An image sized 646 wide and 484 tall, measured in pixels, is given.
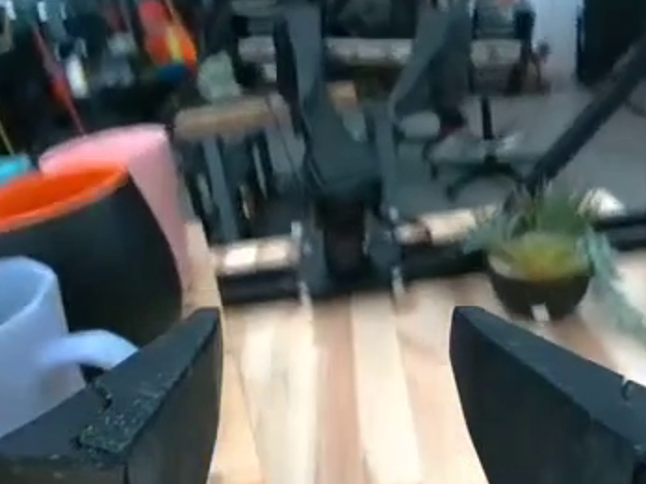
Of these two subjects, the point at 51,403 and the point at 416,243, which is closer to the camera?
the point at 51,403

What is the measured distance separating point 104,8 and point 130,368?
4.547m

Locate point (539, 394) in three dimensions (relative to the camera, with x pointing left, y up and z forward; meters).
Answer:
(-0.027, -0.019, 0.078)

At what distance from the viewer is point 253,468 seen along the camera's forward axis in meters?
0.245

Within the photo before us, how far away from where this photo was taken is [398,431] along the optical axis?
510 millimetres

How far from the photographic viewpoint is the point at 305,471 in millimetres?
482

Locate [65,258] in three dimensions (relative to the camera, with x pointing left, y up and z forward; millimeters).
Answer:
(120, -8, 271)

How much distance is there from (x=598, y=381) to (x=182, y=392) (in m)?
0.052

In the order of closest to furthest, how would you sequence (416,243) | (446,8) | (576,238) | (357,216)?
1. (446,8)
2. (576,238)
3. (357,216)
4. (416,243)

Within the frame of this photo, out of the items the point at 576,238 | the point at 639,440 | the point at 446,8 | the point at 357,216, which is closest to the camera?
the point at 639,440

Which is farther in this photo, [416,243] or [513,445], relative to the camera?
[416,243]

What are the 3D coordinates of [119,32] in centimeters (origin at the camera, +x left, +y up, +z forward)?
(144.0, 148.1, 410.8)

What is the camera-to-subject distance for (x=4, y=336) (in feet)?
0.574

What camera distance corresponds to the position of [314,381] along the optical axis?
59.1 centimetres

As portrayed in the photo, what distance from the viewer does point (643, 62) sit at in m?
0.645

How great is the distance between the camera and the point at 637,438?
63mm

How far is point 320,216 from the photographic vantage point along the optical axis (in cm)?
70.2

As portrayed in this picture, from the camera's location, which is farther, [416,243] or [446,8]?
[416,243]

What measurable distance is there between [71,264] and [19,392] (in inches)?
3.98

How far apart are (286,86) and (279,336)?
33.6 centimetres

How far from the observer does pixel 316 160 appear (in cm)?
66.1

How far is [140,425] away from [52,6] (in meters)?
4.629
